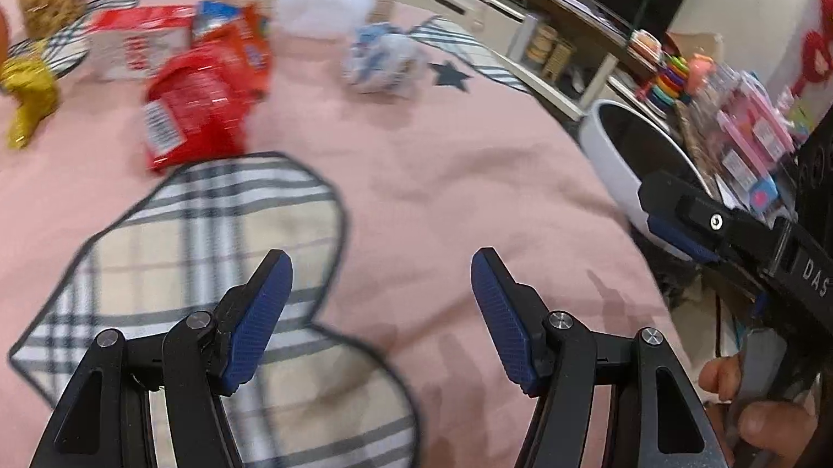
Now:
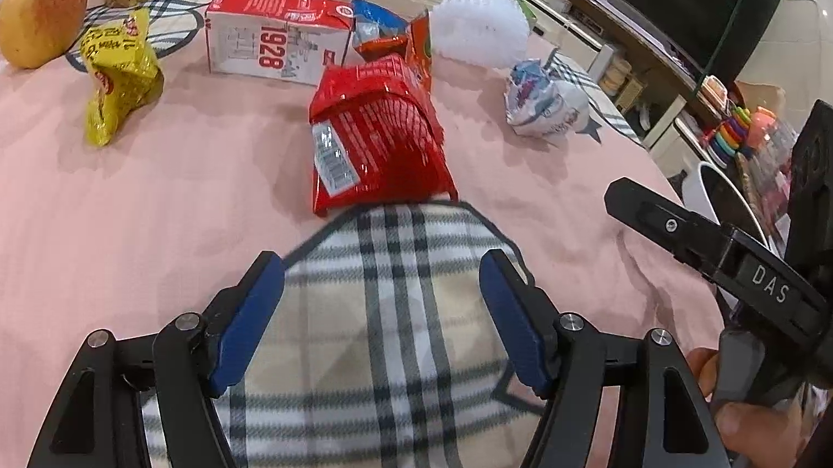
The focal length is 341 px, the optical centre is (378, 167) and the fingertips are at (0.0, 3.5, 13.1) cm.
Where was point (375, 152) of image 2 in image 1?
[189, 118]
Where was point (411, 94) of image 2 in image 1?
[214, 66]
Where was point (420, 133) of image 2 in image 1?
[219, 96]
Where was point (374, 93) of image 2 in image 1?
[180, 71]
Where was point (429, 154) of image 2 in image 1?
[223, 113]
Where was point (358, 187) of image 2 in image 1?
[181, 147]
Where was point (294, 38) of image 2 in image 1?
[151, 42]
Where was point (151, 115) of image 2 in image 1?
[53, 120]
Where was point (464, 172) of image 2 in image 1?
[287, 129]
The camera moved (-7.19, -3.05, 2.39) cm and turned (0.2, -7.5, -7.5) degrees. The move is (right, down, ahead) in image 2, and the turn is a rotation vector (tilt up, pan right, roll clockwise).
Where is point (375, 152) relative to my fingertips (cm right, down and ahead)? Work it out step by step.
Same point in image 1: (189, 118)
Lens distortion: too large to triangulate
Depth by eye ≈ 14.4 cm
Right of the camera = (x - centre x) · depth / focal length = (375 - 378) · 14.4 / 341 = -0.1 cm
Down from the camera = (y - centre y) · depth / focal length = (152 - 167) · 14.4 / 341 = -0.6 cm
Offset = (right, down, depth) - fingertips = (-0.1, -0.6, 14.4) - (0.0, 3.5, 13.1) = (-0.1, -4.1, 1.3) cm
Between the fingers? no
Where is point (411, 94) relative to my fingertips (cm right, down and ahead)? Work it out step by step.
Same point in image 1: (214, 66)
Lens distortion: too large to triangulate
Depth by eye ≈ 14.8 cm
Right of the camera = (x - centre x) · depth / focal length = (411 - 378) · 14.8 / 341 = 1.4 cm
Down from the camera = (y - centre y) · depth / focal length = (94 - 167) · 14.8 / 341 = -3.2 cm
Offset = (right, down, depth) - fingertips = (1.4, -3.2, 14.8) - (0.0, 3.5, 13.1) = (1.4, -6.7, 1.7) cm
Between the fingers? no
